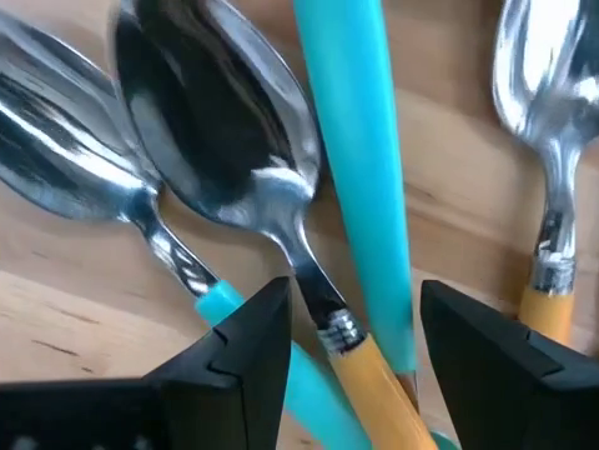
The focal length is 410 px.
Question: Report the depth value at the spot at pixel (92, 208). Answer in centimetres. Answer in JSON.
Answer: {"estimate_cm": 10.3}

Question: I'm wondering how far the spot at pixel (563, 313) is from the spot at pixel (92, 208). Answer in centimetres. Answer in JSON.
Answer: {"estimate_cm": 12.4}

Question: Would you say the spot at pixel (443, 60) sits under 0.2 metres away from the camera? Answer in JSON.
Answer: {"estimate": true}

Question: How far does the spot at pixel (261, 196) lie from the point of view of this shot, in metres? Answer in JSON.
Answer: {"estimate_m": 0.097}

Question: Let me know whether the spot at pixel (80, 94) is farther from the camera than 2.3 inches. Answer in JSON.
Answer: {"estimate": true}

